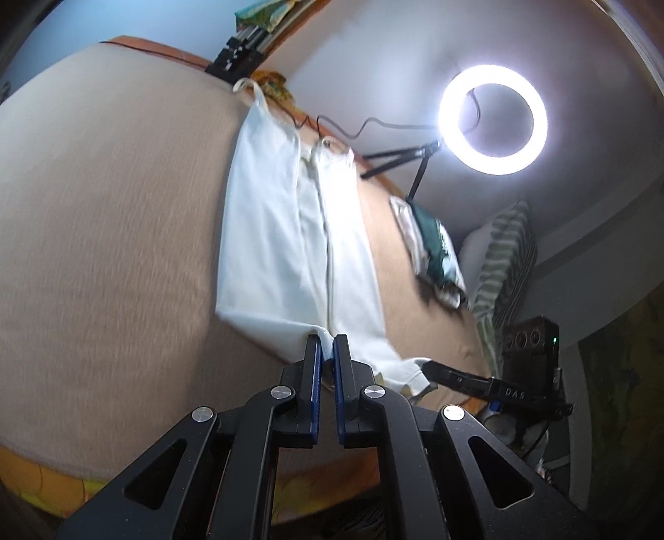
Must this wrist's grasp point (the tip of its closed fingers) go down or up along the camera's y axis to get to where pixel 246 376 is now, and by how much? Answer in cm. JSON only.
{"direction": "down", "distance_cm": 3.6}

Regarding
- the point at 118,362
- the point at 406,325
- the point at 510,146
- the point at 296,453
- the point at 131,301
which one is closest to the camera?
the point at 118,362

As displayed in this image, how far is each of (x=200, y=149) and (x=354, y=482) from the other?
357mm

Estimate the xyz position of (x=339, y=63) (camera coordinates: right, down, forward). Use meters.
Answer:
(0.026, -0.433, 0.388)

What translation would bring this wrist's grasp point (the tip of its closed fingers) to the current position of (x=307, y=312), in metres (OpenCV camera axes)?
(-0.016, -0.004, 0.078)

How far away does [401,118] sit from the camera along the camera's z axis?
0.514 meters

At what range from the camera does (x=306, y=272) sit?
22.9 centimetres

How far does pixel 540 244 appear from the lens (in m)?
1.034

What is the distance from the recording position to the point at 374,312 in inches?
11.42

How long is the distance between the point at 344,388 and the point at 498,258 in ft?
3.203

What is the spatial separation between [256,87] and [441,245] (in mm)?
492

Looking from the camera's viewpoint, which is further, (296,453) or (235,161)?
(235,161)

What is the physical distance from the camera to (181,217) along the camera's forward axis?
17.8 cm

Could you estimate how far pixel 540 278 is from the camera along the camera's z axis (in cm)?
120.5

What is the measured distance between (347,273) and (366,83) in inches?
17.50

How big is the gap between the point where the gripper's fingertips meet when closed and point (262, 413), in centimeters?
6.7

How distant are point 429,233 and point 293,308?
1.291ft

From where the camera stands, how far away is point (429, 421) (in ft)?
0.221

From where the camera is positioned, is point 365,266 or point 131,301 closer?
point 131,301

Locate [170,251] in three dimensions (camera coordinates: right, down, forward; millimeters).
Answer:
(-113, -17, 160)

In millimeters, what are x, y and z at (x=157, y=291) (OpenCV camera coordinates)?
(-112, 11, 141)

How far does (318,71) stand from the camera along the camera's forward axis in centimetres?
40.1

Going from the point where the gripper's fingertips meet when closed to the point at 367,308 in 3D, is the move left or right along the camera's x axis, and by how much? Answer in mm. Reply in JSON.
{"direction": "right", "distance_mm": 47}

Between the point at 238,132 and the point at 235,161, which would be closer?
the point at 235,161

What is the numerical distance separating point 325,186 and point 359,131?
0.313 metres

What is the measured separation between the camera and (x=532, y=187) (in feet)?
2.321

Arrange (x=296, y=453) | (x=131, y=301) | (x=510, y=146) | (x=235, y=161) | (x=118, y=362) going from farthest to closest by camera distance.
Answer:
(x=510, y=146) > (x=235, y=161) > (x=296, y=453) > (x=131, y=301) > (x=118, y=362)
